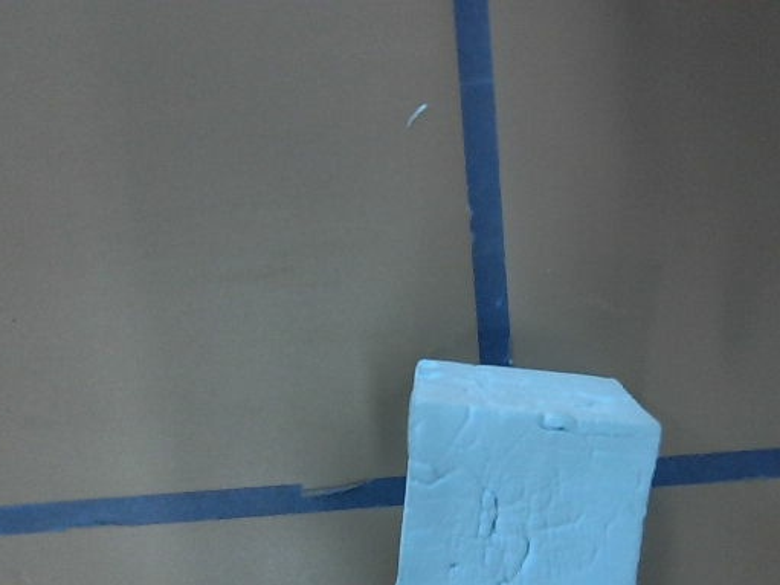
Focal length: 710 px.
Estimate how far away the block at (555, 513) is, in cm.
16.6
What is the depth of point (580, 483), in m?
0.164
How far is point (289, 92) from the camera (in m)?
0.205
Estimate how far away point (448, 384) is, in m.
0.183
